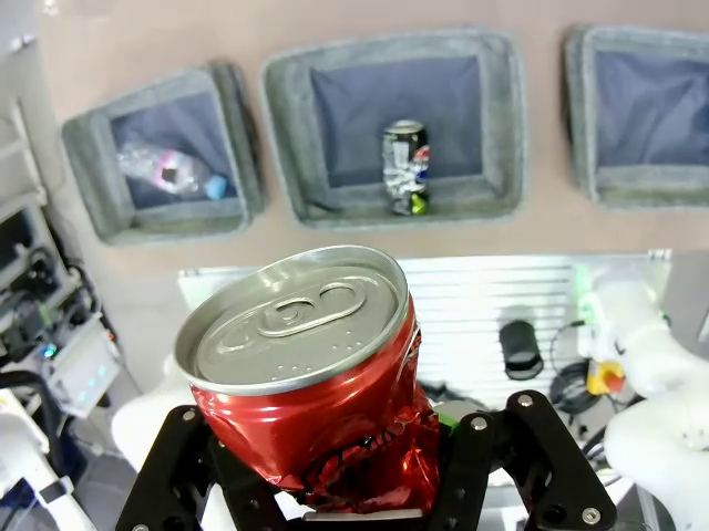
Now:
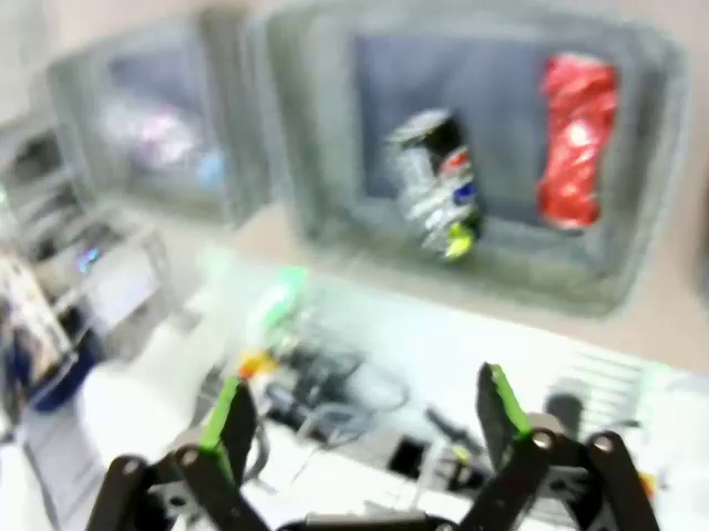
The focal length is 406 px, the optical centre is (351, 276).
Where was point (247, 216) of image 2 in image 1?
[253, 215]
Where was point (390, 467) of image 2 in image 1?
hidden
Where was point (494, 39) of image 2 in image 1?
[401, 61]
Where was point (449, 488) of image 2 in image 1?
hidden
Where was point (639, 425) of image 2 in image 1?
[585, 323]
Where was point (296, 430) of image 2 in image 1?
hidden
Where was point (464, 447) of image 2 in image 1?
[449, 399]
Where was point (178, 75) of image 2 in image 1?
[173, 124]
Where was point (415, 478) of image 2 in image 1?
hidden
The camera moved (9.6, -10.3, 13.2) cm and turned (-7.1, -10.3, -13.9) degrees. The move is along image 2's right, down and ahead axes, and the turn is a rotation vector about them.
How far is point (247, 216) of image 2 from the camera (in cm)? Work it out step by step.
Same point in image 1: (253, 215)
Lens distortion: small
Corrected for the turn = (253, 215) rotated by (7.1, 10.3, 13.9) degrees = (349, 151)
Disparity in x = 349 − 247 = 102 px
Pixels from centre = 349 − 351 = -2 px
Depth = (focal length × move right − pixels from centre × move ahead) ÷ disparity = (406 × 9.6 − (-2) × 13.2) ÷ 102 = (3897.6 − (-26.4)) ÷ 102 = 3924 ÷ 102 = 38.5 cm
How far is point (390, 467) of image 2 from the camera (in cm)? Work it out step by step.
Same point in image 1: hidden, so can't triangulate
Depth by eye ≈ 86.0 cm
